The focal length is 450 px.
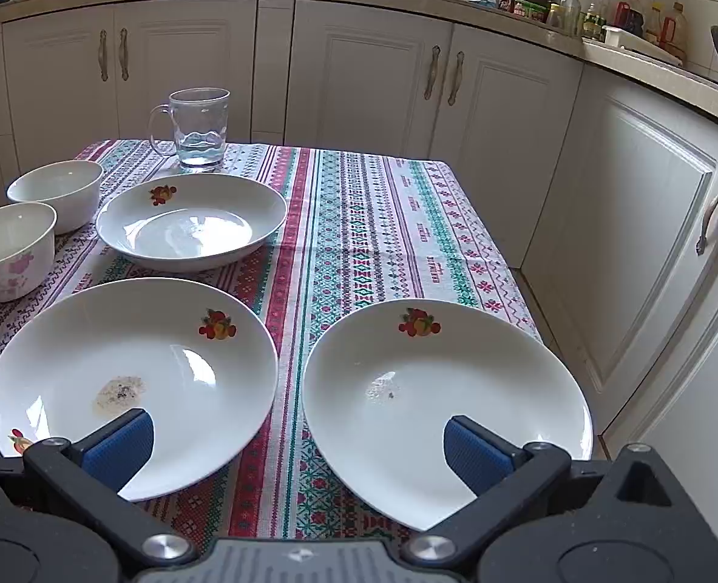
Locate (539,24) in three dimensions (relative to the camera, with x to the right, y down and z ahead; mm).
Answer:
(463, -654, 912)

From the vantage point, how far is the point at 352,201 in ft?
1.73

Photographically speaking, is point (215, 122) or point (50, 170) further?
point (215, 122)

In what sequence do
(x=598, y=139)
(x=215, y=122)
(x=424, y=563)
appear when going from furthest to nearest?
(x=598, y=139) → (x=215, y=122) → (x=424, y=563)

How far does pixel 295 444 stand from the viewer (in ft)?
0.83

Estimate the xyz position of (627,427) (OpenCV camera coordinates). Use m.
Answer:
(0.563, 0.267, 0.785)

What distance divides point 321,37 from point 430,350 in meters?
0.93

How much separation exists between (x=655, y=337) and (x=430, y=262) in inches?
23.53

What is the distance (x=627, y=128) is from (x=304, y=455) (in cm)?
99.2

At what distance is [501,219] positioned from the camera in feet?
4.19

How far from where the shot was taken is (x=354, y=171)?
60.5 cm

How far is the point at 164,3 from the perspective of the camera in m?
0.87

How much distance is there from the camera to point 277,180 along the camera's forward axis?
552 mm

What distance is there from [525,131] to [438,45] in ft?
1.08

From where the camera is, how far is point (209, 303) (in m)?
0.30

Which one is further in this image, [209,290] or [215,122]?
[215,122]

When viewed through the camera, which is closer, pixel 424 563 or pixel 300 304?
pixel 424 563

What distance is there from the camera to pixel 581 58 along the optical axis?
976mm

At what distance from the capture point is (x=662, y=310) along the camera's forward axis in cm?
72.1

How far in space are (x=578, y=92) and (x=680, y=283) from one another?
0.63 m

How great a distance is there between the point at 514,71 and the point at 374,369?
1.03m

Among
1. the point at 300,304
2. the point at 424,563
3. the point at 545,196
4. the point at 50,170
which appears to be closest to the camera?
the point at 424,563

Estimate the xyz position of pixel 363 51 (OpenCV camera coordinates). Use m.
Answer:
(0.025, -0.583, 0.995)
